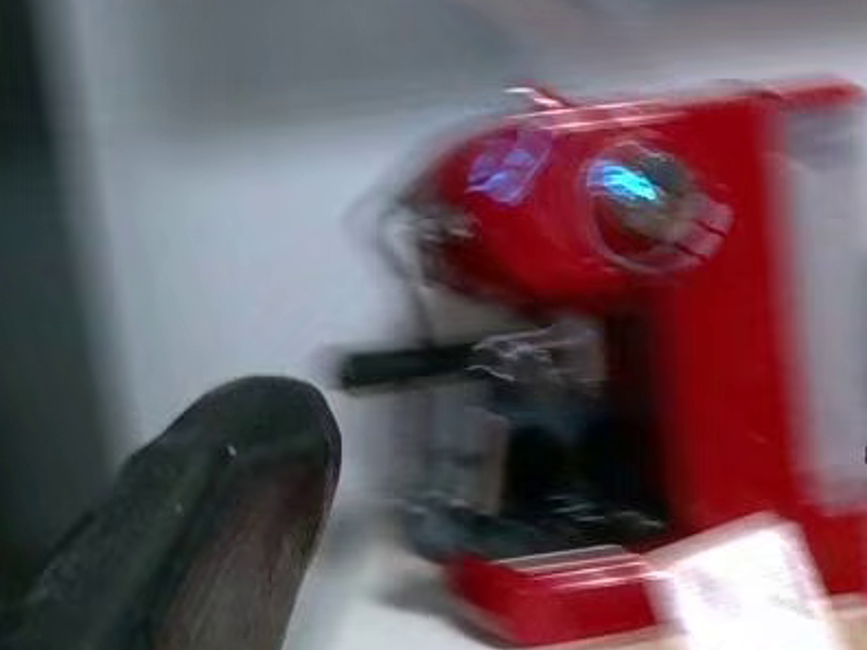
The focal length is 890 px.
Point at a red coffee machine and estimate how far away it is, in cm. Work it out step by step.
Pixel: (681, 246)
Edges: (606, 101), (623, 631)
Apparent size = √((623 − 606)² + (631 − 101)²) = 530 px
True size ≈ 26.6 cm
Depth = focal length × true size / apparent size = 890 × 26.6 / 530 = 44.7 cm
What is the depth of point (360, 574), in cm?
57.7
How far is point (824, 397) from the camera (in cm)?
46.3
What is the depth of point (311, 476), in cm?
9.0
